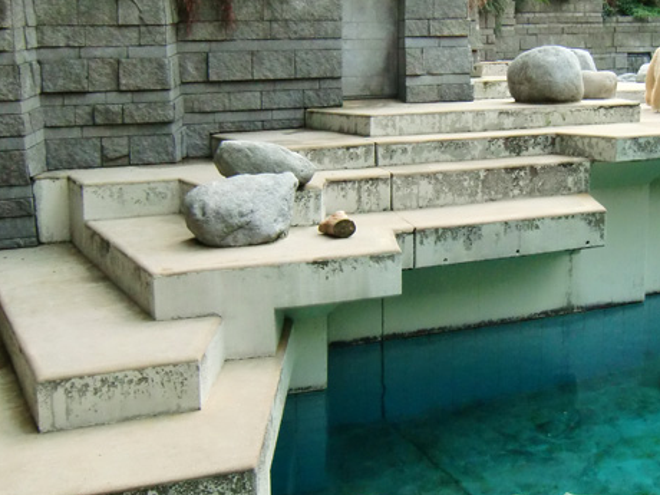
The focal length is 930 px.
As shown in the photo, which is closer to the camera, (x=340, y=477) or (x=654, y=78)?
(x=340, y=477)

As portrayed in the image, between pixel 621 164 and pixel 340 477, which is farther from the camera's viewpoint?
pixel 621 164

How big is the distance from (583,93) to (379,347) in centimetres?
351

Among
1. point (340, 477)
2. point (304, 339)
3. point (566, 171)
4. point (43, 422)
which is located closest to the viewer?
point (43, 422)

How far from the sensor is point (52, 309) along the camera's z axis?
192 inches

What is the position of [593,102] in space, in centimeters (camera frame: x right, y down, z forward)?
(232, -127, 821)

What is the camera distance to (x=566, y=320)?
7254mm

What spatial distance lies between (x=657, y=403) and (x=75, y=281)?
3.66 metres

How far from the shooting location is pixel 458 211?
635 centimetres

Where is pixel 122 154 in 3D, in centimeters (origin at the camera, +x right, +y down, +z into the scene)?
(-157, -70, 711)

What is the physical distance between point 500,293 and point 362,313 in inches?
44.4

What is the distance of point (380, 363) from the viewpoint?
6464mm

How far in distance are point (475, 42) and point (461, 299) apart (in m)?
10.9

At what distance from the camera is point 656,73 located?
948 cm

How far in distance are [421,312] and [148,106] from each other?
8.41 feet

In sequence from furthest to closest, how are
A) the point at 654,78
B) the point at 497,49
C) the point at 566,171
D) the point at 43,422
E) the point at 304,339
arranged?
the point at 497,49
the point at 654,78
the point at 566,171
the point at 304,339
the point at 43,422

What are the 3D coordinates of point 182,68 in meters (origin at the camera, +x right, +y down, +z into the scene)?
(-1.18, -1.43, 7.55)

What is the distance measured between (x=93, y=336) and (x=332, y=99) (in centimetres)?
428

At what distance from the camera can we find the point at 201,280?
15.1ft

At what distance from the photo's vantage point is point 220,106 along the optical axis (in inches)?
305

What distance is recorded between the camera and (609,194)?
731cm

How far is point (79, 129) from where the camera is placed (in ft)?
23.0
